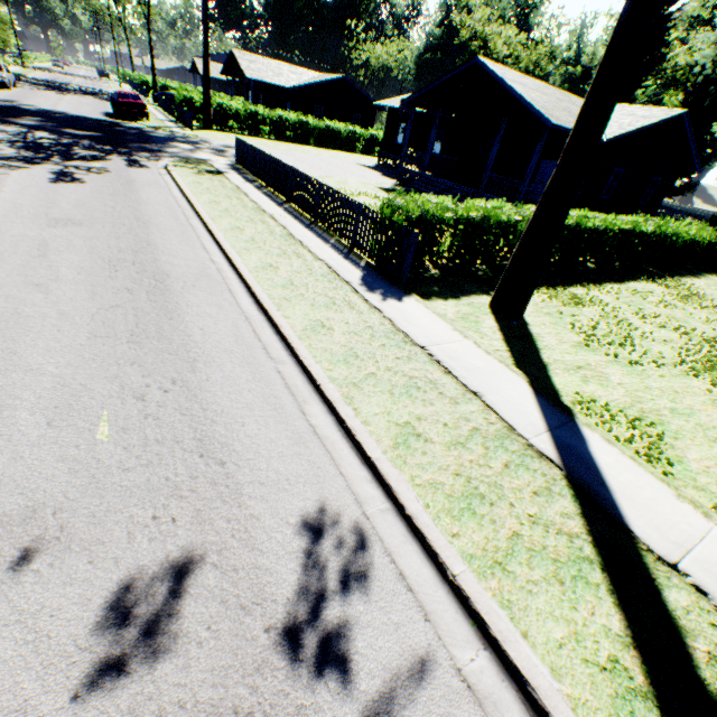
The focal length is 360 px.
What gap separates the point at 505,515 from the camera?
3.63m

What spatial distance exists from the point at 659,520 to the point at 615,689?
2.11 m

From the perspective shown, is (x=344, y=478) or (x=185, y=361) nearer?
(x=344, y=478)

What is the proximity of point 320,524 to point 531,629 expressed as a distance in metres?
1.87

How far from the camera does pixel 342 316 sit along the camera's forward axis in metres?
6.57

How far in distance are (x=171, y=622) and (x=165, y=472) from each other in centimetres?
133

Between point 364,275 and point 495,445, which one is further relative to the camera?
point 364,275

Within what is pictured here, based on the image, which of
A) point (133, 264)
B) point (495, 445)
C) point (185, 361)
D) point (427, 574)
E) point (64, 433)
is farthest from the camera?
point (133, 264)

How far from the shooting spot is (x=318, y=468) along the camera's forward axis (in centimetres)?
382

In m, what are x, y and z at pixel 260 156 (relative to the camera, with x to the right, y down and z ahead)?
(-4.21, -8.69, 15.40)

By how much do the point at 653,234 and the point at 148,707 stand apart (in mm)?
20154

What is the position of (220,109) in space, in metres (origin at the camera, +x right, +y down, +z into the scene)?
(-12.20, -21.98, 31.61)

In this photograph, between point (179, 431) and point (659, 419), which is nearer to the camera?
point (179, 431)

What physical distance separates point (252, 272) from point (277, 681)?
261 inches

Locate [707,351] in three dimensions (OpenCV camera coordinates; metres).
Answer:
(8.53, -0.18, 8.77)

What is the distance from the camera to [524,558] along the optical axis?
3.28 m

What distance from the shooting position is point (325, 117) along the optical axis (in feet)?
135

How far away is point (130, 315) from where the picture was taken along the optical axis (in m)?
5.53

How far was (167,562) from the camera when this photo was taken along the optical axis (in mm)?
2811

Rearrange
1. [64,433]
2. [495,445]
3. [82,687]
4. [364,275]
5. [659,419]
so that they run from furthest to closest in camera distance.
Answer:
1. [364,275]
2. [659,419]
3. [495,445]
4. [64,433]
5. [82,687]

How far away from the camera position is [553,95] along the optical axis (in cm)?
1936

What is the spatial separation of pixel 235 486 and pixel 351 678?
1.79 meters

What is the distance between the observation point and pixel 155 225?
9000 mm
